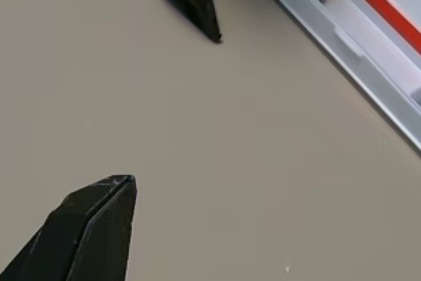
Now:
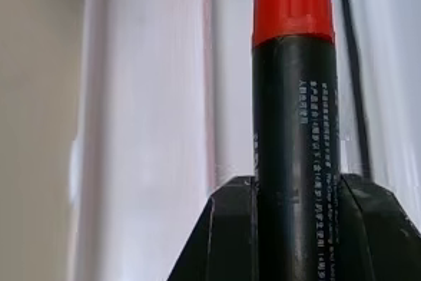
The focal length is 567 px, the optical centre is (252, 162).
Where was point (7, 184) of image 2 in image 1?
[19, 65]
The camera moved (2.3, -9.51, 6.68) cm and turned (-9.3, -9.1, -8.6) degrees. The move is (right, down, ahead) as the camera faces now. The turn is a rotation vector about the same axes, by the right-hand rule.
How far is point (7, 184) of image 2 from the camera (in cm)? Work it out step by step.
Same point in image 1: (19, 65)
Lens distortion: small
With the camera's turn undone = (19, 65) rotated by (9.3, 9.1, 8.6) degrees = (134, -53)
Disparity in y = -53 − 184 = -237 px
Pixels from centre = -53 − 162 = -215 px
Depth = (focal length × move down − pixels from centre × move ahead) / disparity = (567 × (-9.51) − (-215) × 6.68) / (-237) = (-5392.17 − (-1436.2)) / (-237) = -3955.97 / (-237) = 16.7 cm
